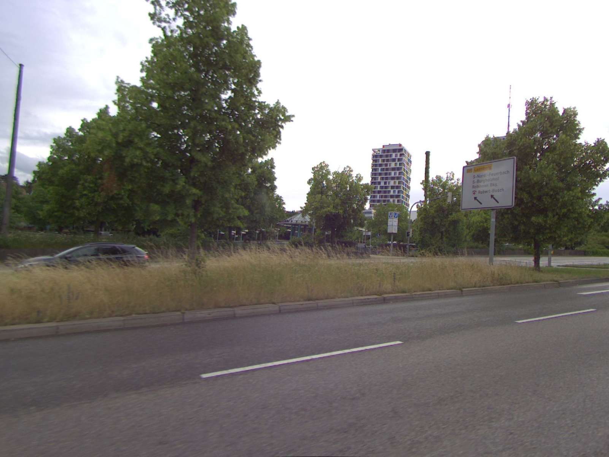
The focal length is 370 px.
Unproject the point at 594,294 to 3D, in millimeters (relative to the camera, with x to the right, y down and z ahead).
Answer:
(8312, 1815, 10420)

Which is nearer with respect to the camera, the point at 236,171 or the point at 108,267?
the point at 108,267

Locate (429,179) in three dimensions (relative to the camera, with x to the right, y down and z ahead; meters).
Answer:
(15.11, -5.61, 44.66)

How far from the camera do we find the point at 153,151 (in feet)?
28.2

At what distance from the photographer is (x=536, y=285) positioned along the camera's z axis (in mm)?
12863

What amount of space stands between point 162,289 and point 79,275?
255cm

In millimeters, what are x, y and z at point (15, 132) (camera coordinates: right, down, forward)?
(-19417, -6171, 26002)

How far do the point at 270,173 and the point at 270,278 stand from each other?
21.7 m

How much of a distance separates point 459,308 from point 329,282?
324 centimetres

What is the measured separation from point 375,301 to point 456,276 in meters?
4.22

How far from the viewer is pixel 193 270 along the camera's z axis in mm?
9380

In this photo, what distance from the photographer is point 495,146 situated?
1826 cm

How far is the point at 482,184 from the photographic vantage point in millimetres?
14491

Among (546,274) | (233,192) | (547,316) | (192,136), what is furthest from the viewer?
(546,274)

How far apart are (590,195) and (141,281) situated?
2052 cm

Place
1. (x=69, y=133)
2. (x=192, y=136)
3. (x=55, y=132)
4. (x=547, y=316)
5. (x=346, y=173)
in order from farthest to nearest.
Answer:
(x=346, y=173)
(x=69, y=133)
(x=55, y=132)
(x=192, y=136)
(x=547, y=316)

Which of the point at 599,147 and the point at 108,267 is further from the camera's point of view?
the point at 599,147

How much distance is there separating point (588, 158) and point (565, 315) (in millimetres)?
12549

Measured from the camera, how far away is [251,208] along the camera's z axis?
32.2 meters

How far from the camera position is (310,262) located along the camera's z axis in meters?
11.8

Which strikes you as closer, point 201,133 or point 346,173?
point 201,133

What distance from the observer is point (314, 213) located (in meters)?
37.2

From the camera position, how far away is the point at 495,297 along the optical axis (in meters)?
9.94
